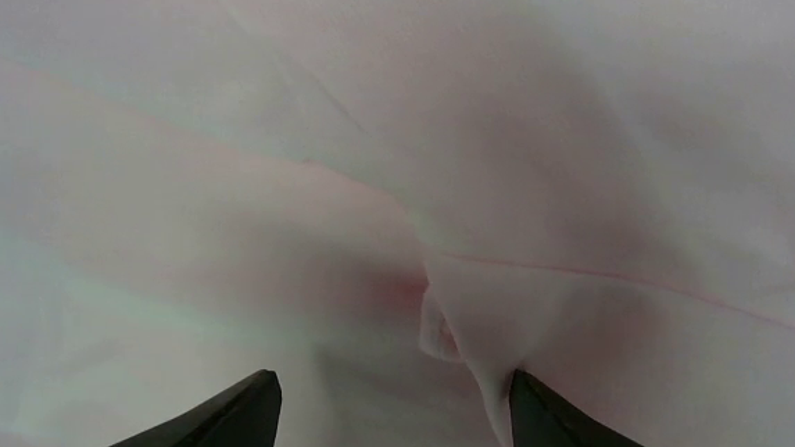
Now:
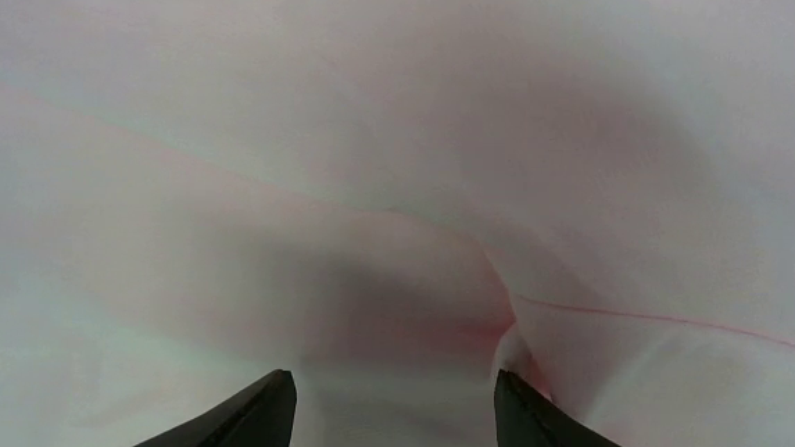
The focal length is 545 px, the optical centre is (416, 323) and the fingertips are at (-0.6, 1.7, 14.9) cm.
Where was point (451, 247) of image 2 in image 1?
[365, 200]
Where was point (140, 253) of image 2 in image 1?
[104, 210]
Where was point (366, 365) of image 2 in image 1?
[303, 319]
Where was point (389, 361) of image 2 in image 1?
[322, 314]
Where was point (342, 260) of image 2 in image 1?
[273, 213]
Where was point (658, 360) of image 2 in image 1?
[564, 310]
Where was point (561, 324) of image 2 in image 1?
[472, 276]
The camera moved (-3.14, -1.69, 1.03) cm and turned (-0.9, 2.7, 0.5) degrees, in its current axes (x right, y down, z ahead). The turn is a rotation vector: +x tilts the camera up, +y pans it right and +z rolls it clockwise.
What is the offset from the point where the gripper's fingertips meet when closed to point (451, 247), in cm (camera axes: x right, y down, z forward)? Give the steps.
In image 1: (365, 200)
Lens distortion: small
With the camera's turn undone = (365, 200) rotated by (0.9, -2.7, -0.5) degrees = (338, 191)
Parallax in x = 338 − 451 = -113 px
Pixels from centre = 338 − 416 = -78 px
Depth = (focal length × move right − pixels from centre × move ahead) / parallax = (545 × (-3.14) − (-78) × 1.03) / (-113) = (-1711.3 − (-80.34)) / (-113) = -1630.96 / (-113) = 14.4 cm
Right of the camera = (x − centre x) × depth / focal length = (451 − 416) × 14.4 / 545 = 0.9 cm
Down from the camera = (y − centre y) × depth / focal length = (247 − 323) × 14.4 / 545 = -2.0 cm
From the fingertips = (right, down, depth) − fingertips = (0.9, -2.0, 14.4) − (-0.6, 1.7, 14.9) = (1.5, -3.7, -0.5) cm
Between the fingers? no
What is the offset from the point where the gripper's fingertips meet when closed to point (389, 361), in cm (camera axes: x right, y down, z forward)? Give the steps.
In image 1: (322, 314)
Lens distortion: small
With the camera's turn undone = (322, 314) rotated by (0.9, -2.7, -0.5) degrees = (295, 306)
Parallax in x = 295 − 389 = -94 px
Pixels from centre = 295 − 416 = -121 px
Depth = (focal length × move right − pixels from centre × move ahead) / parallax = (545 × (-3.14) − (-121) × 1.03) / (-94) = (-1711.3 − (-124.63)) / (-94) = -1586.67 / (-94) = 16.9 cm
Right of the camera = (x − centre x) × depth / focal length = (389 − 416) × 16.9 / 545 = -0.8 cm
Down from the camera = (y − centre y) × depth / focal length = (361 − 323) × 16.9 / 545 = 1.2 cm
From the fingertips = (right, down, depth) − fingertips = (-0.8, 1.2, 16.9) − (-0.6, 1.7, 14.9) = (-0.2, -0.5, 2.0) cm
Between the fingers? no
